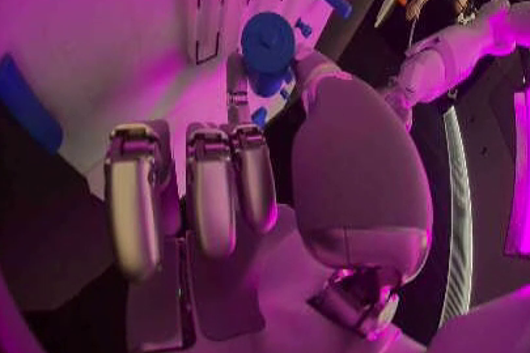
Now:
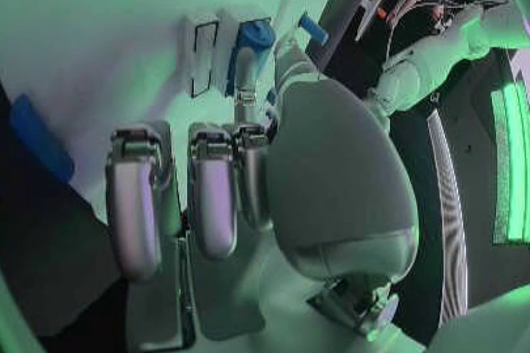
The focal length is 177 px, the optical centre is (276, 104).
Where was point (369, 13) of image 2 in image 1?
[390, 0]
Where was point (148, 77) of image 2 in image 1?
[144, 37]
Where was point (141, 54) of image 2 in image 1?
[136, 8]
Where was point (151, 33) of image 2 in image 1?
out of view
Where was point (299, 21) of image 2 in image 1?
out of view
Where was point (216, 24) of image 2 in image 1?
out of view
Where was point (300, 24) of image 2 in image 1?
out of view
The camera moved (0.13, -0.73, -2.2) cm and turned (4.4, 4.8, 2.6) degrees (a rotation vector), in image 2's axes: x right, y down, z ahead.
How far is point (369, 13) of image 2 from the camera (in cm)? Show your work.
Same point in image 1: (390, 0)
Lens distortion: too large to triangulate
Depth ≈ 134.1 cm
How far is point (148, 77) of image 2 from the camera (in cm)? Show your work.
Same point in image 1: (144, 37)
Lens distortion: too large to triangulate
Depth ≈ 10.3 cm
